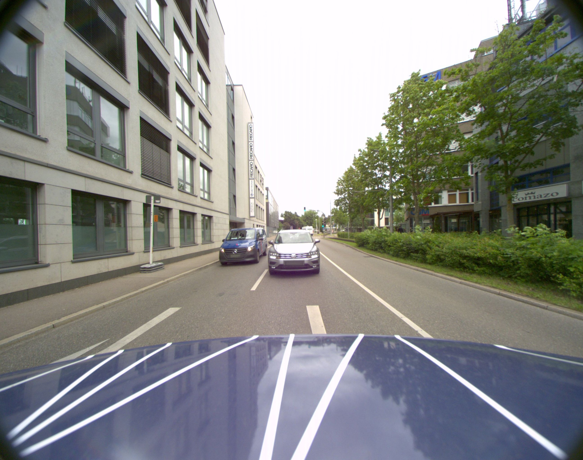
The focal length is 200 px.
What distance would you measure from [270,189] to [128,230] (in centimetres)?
5079

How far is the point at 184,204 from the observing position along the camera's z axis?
11.6 m

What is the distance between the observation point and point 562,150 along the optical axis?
11652 millimetres

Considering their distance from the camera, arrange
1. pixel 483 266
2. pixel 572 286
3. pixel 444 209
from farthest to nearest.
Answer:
pixel 444 209, pixel 483 266, pixel 572 286

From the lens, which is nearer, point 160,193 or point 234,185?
point 160,193

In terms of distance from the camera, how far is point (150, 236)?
26.6 ft

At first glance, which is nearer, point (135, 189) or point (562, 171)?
point (135, 189)

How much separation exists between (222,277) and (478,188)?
956 inches

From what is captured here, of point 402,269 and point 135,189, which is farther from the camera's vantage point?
point 402,269

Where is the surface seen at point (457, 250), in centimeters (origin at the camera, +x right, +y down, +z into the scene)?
(539, 60, 669)

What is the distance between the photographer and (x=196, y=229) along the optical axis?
13114mm

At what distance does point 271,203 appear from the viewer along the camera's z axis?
5828 cm

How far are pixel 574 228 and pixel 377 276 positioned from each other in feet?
42.4

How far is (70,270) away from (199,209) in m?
8.24

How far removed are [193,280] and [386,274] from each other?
7371 mm

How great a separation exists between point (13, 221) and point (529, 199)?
2319 cm

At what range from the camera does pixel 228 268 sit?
32.7 feet

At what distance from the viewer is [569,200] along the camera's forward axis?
1154 cm

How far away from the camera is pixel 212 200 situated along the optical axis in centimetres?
1584

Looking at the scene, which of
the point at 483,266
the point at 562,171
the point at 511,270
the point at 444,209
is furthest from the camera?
the point at 444,209

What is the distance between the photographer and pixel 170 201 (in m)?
10.2

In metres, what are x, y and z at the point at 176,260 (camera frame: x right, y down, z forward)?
(-6.05, 1.49, 10.68)

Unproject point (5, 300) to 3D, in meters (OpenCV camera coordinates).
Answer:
(-6.09, 1.44, 4.34)
